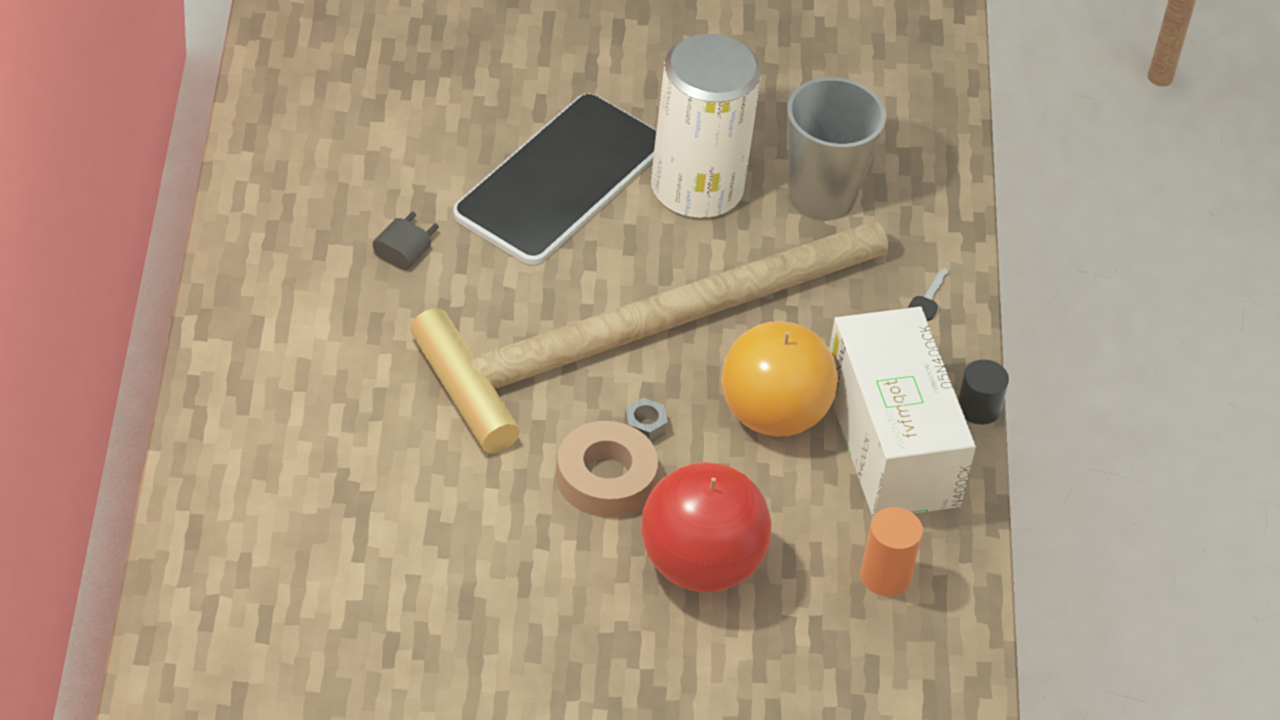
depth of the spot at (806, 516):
202 centimeters
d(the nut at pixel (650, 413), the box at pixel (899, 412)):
17 centimeters
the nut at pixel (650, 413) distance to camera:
206 centimeters
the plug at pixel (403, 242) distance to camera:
212 centimeters
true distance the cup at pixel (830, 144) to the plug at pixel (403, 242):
30 centimeters
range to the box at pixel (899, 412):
200 centimeters
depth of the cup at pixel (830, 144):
212 centimeters
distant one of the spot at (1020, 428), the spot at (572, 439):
The spot at (1020, 428)
